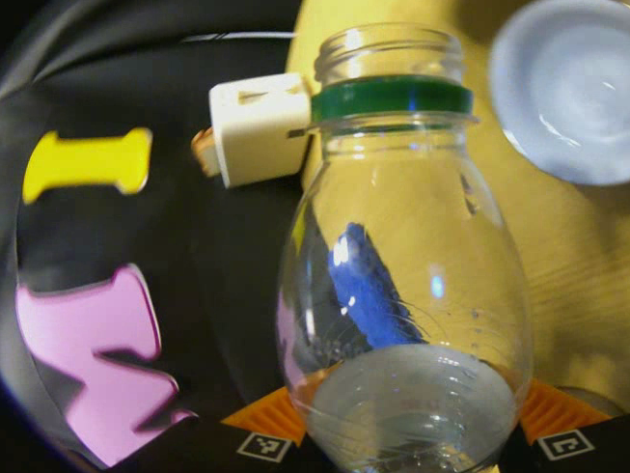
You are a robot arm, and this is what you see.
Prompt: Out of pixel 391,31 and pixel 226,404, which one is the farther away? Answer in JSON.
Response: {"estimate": "pixel 226,404"}

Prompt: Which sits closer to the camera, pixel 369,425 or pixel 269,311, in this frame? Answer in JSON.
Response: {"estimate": "pixel 369,425"}

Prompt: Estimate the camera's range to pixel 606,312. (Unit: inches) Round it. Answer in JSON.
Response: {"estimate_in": 4}

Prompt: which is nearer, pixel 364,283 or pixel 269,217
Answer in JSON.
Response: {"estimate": "pixel 364,283"}

